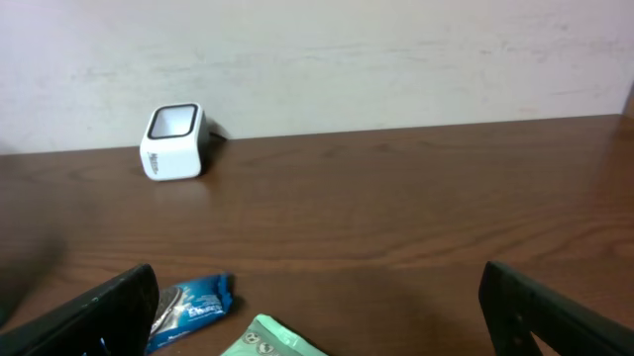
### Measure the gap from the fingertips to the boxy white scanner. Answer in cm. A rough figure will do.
45

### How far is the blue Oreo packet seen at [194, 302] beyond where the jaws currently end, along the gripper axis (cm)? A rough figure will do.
13

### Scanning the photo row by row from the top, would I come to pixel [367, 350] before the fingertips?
no

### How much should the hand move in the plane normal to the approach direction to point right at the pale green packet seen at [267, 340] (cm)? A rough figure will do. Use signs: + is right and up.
[-4, -15]

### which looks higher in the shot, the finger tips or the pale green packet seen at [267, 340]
the finger tips

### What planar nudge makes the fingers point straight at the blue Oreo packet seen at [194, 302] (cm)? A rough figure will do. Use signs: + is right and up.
[-10, -13]

